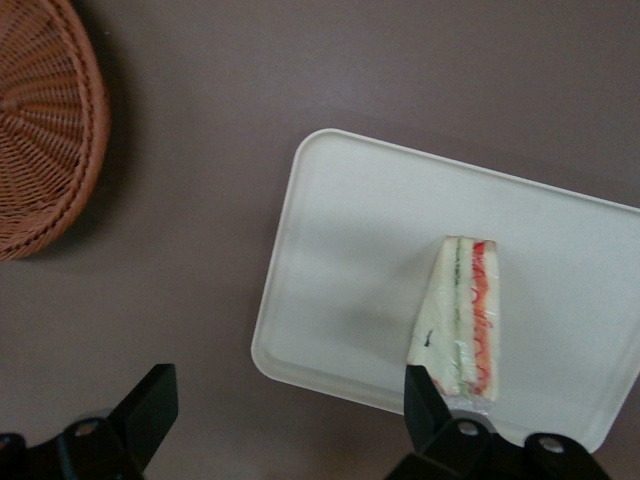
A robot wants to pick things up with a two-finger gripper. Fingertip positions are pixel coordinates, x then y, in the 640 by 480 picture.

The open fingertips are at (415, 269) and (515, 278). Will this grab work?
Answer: No

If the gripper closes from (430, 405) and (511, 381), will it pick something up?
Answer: Yes

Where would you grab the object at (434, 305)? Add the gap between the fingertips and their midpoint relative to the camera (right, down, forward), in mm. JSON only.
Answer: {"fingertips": [[411, 369], [517, 360]], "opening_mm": 86, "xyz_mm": [118, 100, 322]}

